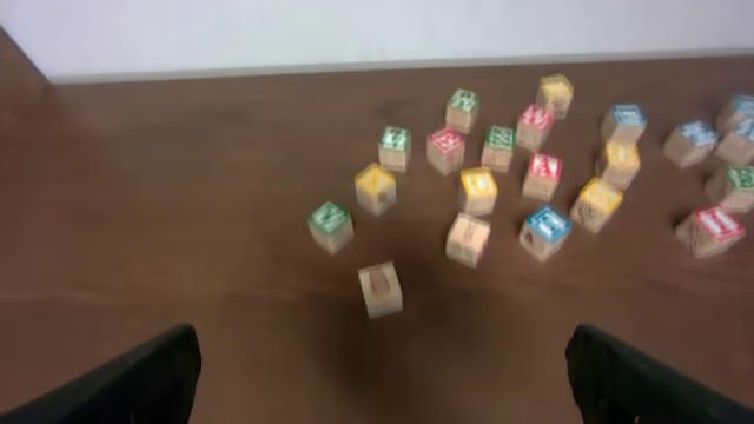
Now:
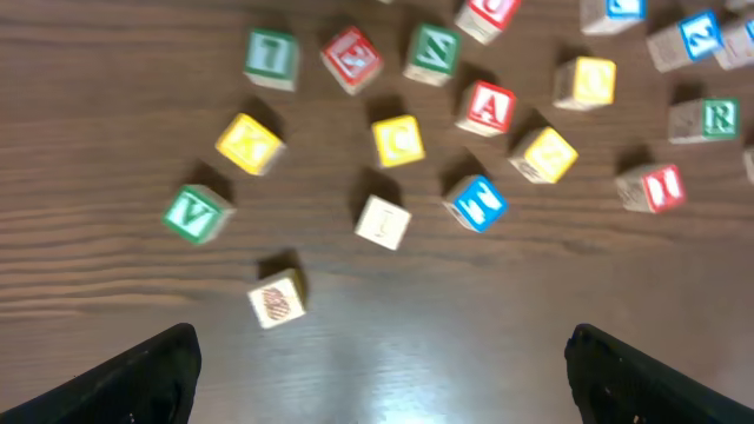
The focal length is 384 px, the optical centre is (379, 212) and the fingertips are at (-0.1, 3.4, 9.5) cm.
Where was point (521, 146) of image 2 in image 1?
[576, 200]
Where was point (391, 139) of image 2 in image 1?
[473, 180]
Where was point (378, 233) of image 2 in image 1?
[463, 238]
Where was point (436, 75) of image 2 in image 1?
[503, 154]
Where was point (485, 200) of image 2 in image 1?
[553, 219]
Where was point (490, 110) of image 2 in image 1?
[545, 165]
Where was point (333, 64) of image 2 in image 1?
[433, 140]
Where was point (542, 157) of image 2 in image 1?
[593, 196]
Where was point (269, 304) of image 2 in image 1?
[373, 282]
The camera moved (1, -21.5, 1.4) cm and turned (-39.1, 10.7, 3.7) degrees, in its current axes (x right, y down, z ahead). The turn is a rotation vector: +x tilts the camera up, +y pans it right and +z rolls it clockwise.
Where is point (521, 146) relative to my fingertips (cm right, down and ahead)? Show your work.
Same point in image 1: (576, 200)
Lens distortion: small
Without the rotation = (576, 200) rotated by (39.1, -10.7, -3.7) degrees = (525, -120)
Parallax in y = -120 − 146 = -266 px
Pixels from centre = -120 − 212 = -332 px
Depth = (focal length × move down − pixels from centre × move ahead) / parallax = (384 × (-21.5) − (-332) × 1.4) / (-266) = (-8256 − (-464.8)) / (-266) = -7791.2 / (-266) = 29.3 cm
Right of the camera = (x − centre x) × depth / focal length = (521 − 379) × 29.3 / 384 = 10.8 cm
Down from the camera = (y − centre y) × depth / focal length = (146 − 212) × 29.3 / 384 = -5.0 cm
From the fingertips = (right, down, depth) − fingertips = (10.8, -5.0, 29.3) − (-0.1, 3.4, 9.5) = (10.9, -8.4, 19.8) cm
Would the fingertips close on that exact spot? no
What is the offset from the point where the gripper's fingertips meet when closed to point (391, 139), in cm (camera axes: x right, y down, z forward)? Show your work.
Same point in image 1: (473, 180)
Lens distortion: small
Without the rotation = (473, 180) rotated by (39.1, -10.7, -3.7) degrees = (404, -157)
Parallax in y = -157 − 139 = -296 px
Pixels from centre = -157 − 212 = -369 px
Depth = (focal length × move down − pixels from centre × move ahead) / parallax = (384 × (-21.5) − (-369) × 1.4) / (-296) = (-8256 − (-516.6)) / (-296) = -7739.4 / (-296) = 26.1 cm
Right of the camera = (x − centre x) × depth / focal length = (391 − 379) × 26.1 / 384 = 0.8 cm
Down from the camera = (y − centre y) × depth / focal length = (139 − 212) × 26.1 / 384 = -5.0 cm
From the fingertips = (right, down, depth) − fingertips = (0.8, -5.0, 26.1) − (-0.1, 3.4, 9.5) = (0.9, -8.4, 16.6) cm
Would the fingertips close on that exact spot? no
